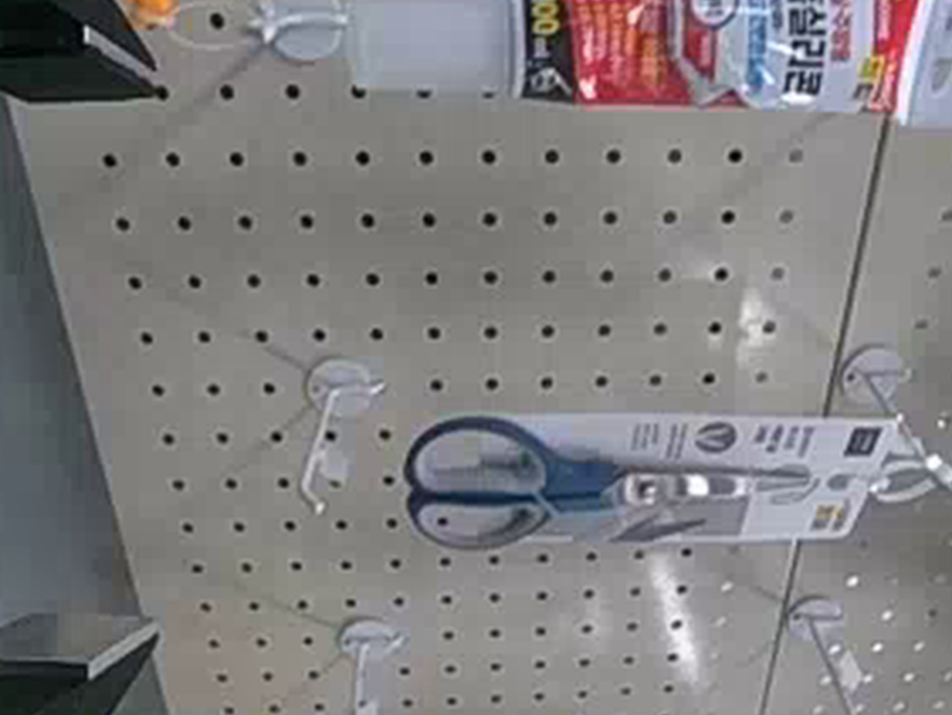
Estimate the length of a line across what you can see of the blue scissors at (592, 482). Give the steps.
Physical span ≈ 14.5 cm
Edges: (408, 482), (747, 482)
Span in pixels = 747 - 408 = 339 px
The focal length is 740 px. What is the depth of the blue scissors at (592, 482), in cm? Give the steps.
Depth = focal length · physical span / span in pixels = 740 · 14.5 / 339 = 31.7 cm
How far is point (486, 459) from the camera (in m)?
0.308
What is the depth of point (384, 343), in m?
0.376
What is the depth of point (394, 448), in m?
0.401
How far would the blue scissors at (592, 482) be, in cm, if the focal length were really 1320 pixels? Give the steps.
Depth = focal length · physical span / span in pixels = 1320 · 14.5 / 339 = 56.5 cm
